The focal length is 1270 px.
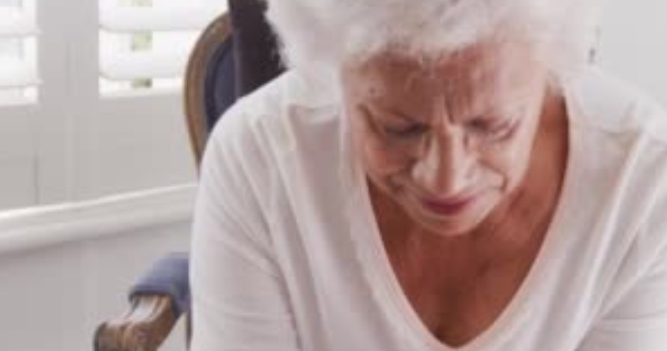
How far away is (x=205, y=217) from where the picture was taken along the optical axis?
1173 mm

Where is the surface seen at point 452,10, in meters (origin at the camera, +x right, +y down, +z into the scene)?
(0.09, -0.12, 0.93)

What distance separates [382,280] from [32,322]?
3.84 feet

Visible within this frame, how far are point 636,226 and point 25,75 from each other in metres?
1.22

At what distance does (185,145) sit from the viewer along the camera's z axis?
7.61ft

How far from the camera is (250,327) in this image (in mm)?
1136

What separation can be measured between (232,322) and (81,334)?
1.15m

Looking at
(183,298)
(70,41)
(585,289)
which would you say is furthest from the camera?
(70,41)

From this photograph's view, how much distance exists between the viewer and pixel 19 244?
2063mm

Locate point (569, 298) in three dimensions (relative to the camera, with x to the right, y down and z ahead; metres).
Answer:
(0.21, 0.11, 1.13)

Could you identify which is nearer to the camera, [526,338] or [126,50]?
[526,338]

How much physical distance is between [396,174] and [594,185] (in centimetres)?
21

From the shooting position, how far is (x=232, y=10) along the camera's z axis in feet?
5.20

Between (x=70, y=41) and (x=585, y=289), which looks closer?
(x=585, y=289)

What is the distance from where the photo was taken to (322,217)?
1.14 metres

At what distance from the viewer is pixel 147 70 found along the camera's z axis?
7.27 ft

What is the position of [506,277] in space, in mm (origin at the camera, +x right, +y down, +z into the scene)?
(158, 93, 1153)

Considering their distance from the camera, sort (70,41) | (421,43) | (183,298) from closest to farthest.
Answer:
(421,43)
(183,298)
(70,41)

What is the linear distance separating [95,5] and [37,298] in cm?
49

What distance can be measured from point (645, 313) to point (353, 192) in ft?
0.94

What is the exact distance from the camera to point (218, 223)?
1152 millimetres

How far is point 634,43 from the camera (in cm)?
215

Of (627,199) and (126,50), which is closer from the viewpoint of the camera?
(627,199)
